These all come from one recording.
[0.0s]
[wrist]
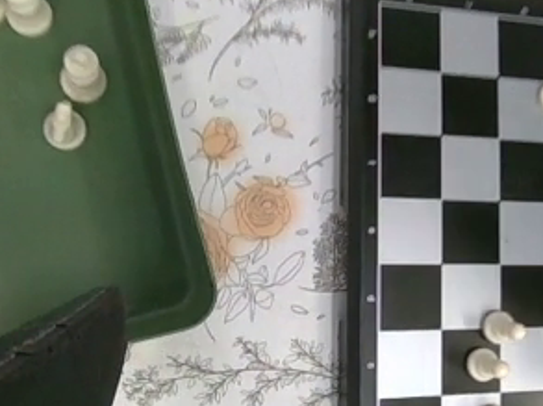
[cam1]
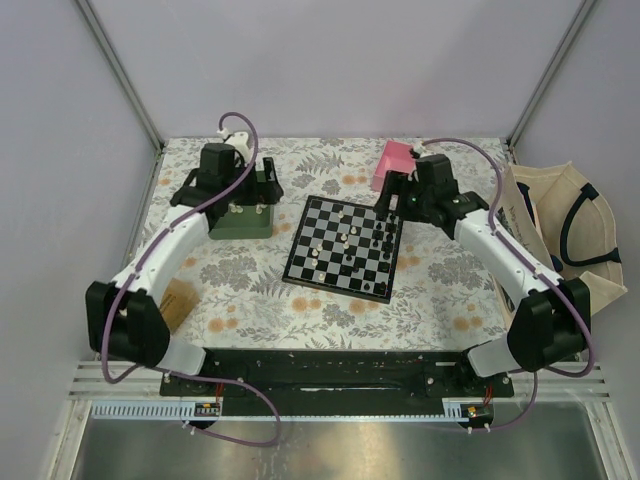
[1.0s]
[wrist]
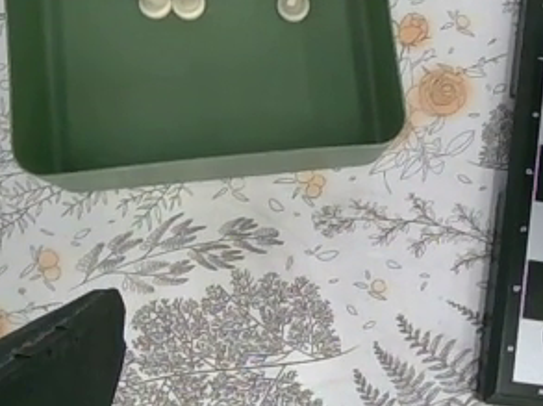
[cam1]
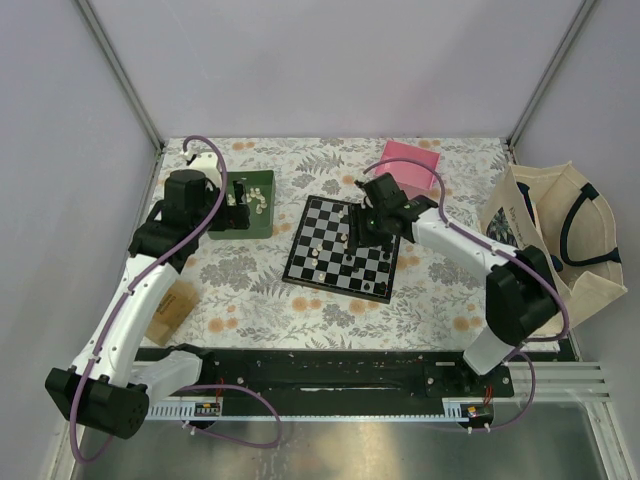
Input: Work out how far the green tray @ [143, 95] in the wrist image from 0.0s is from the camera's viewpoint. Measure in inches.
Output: around 13.5 in
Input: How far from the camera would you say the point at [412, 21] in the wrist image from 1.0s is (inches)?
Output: around 16.1 in
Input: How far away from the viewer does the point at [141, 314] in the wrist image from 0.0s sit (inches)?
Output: around 13.2 in
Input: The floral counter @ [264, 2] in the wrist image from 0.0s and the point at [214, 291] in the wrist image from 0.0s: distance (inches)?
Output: around 5.9 in
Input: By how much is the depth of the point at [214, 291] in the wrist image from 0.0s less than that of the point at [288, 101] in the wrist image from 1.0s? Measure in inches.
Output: 4.4 in
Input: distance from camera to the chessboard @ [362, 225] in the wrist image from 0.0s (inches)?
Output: around 13.4 in
